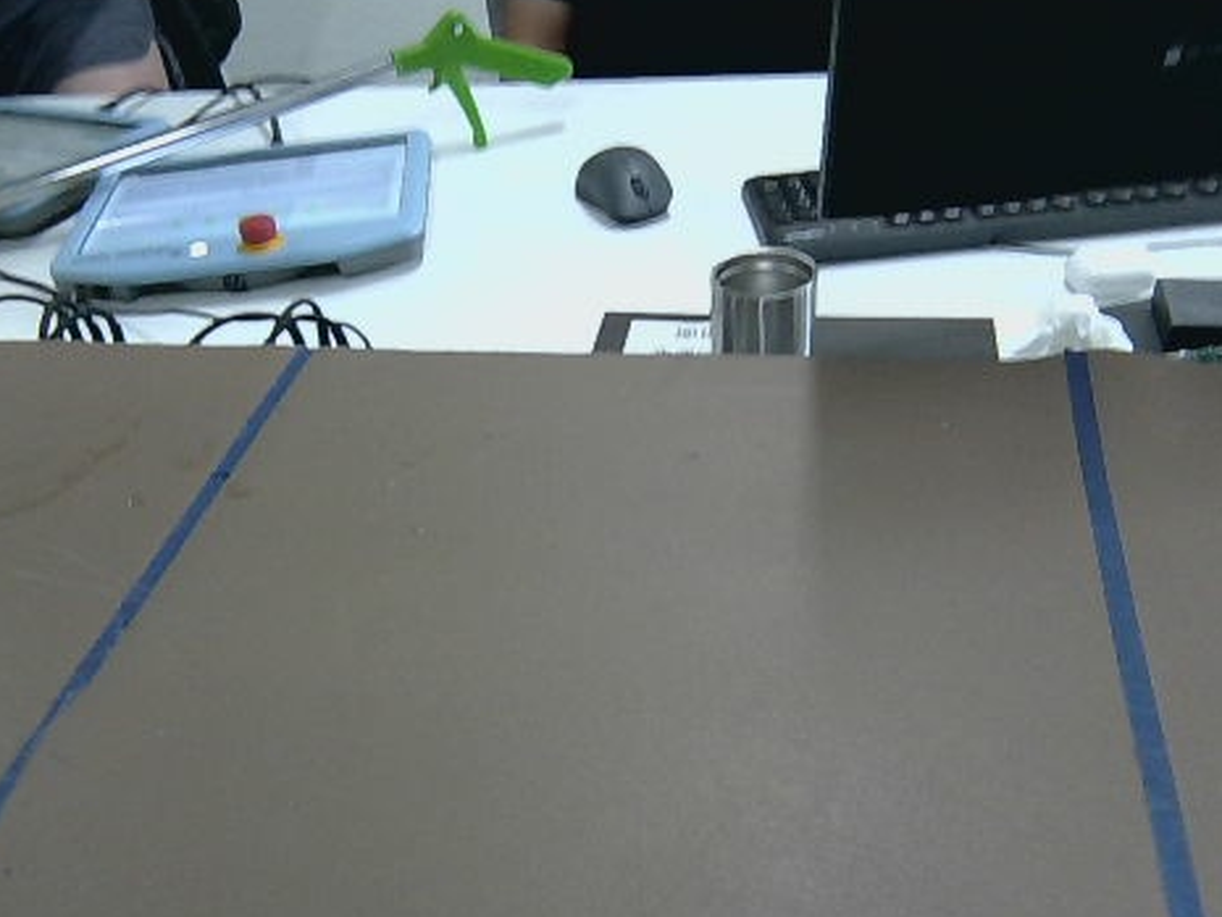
### Determine the physical width of the cup. Give it in inches. Use a full sentence.
A gripper closing on the cup needs an opening of about 2.1 inches.

